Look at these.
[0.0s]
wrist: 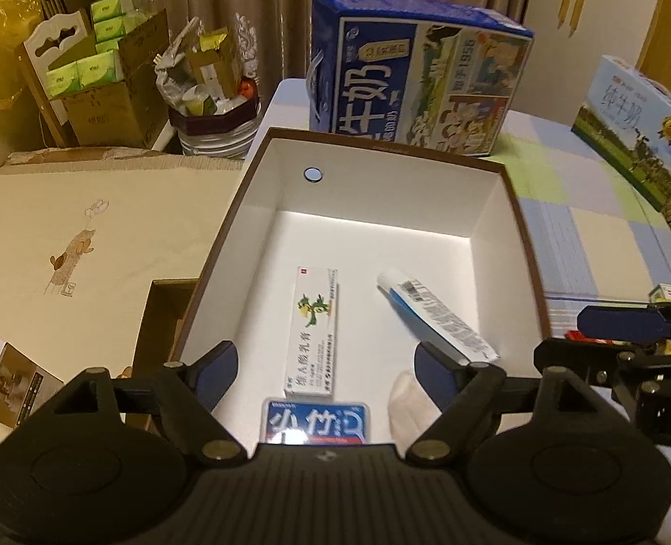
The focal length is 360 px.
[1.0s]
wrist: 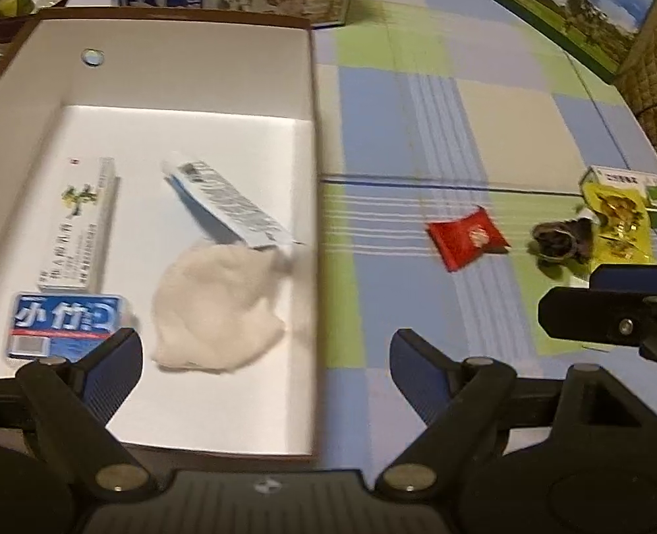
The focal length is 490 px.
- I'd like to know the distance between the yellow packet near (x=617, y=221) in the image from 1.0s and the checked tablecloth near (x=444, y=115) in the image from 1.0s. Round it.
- 0.22 m
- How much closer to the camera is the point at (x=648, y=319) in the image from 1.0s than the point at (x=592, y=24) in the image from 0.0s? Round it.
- 0.47 m
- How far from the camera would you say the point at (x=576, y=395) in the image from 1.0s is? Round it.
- 0.08 m
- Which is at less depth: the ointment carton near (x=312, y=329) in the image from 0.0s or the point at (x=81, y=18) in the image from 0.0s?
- The ointment carton near (x=312, y=329) in the image from 0.0s
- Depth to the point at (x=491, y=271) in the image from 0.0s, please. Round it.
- 0.34 m
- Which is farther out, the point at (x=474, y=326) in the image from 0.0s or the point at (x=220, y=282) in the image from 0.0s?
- The point at (x=474, y=326) in the image from 0.0s
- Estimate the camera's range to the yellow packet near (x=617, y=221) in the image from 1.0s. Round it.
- 0.43 m
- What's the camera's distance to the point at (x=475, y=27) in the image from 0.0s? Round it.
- 0.32 m
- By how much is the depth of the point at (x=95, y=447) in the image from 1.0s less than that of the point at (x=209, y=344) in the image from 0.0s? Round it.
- 0.19 m
